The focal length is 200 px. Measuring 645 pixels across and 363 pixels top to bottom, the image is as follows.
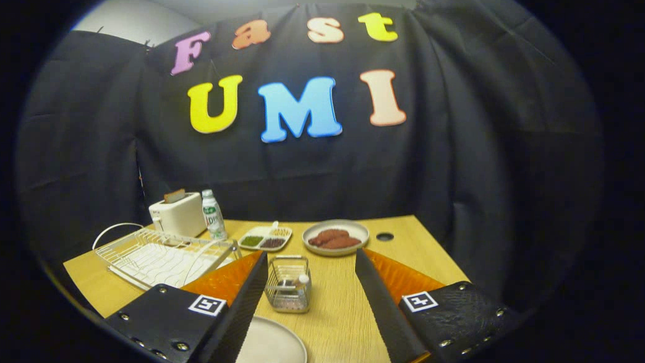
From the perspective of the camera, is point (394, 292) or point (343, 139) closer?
point (394, 292)

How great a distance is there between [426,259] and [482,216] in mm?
409

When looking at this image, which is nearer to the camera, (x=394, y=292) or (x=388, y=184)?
(x=394, y=292)

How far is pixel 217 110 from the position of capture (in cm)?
75.8

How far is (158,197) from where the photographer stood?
0.828 metres

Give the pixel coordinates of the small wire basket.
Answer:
[289,284]

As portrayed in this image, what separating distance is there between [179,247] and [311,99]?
2.595 ft

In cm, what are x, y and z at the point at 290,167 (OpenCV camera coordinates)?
(-12.8, -6.5, 80.2)

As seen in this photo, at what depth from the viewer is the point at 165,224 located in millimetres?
460

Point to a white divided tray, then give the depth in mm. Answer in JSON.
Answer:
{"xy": [265, 239], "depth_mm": 579}

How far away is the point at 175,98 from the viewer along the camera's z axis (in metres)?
0.740

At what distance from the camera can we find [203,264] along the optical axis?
417 millimetres

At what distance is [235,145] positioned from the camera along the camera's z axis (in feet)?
2.583

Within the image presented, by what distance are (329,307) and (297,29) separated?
1.146 m

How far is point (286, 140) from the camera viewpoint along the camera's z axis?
0.783 metres

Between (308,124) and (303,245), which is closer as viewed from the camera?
(303,245)

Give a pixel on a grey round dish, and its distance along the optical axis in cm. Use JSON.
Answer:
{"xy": [336, 237], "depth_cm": 55.8}

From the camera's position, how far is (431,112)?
28.36 inches

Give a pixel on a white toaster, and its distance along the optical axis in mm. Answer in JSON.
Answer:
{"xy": [177, 214], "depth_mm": 496}

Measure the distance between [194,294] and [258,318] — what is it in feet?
0.876

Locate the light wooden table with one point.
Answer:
[344, 327]

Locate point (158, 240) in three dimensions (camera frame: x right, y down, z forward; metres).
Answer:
(-0.528, 0.230, 0.468)

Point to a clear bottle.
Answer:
[213, 214]
